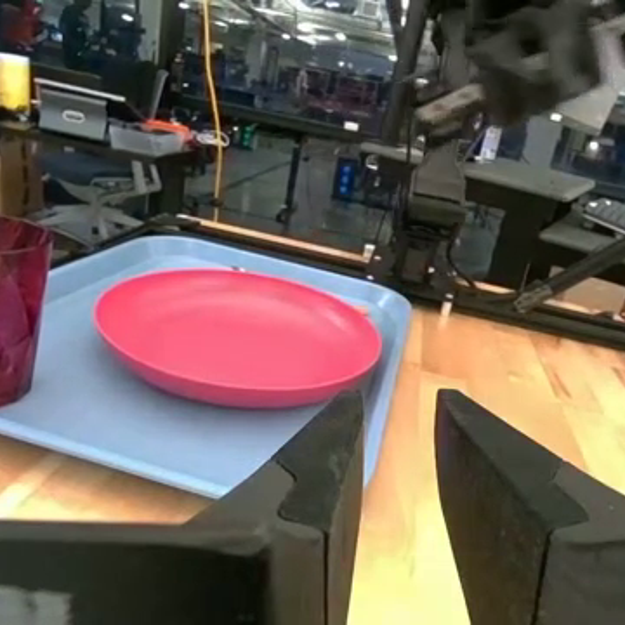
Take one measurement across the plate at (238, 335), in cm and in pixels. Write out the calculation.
True size ≈ 24.1 cm
Edge pixels: (94, 322), (381, 354)
Size in pixels = sqrt((381 - 94)^2 + (354 - 322)^2) = 289 px
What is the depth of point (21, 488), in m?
0.326
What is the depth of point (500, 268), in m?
1.277
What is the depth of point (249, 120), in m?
3.624
